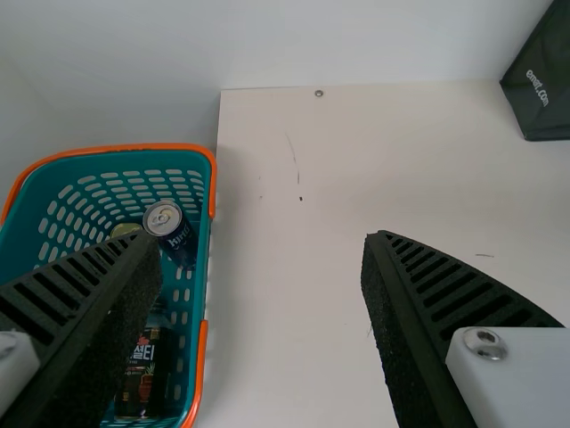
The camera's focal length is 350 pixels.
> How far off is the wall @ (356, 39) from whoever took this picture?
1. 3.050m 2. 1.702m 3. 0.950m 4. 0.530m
4
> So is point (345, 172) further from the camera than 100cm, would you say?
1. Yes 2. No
2
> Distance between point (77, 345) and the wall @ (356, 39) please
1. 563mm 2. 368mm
1
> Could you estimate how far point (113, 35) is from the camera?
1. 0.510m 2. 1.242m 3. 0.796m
1
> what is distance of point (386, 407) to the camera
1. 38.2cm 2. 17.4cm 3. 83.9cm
1
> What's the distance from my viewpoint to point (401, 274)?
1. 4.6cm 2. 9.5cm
2
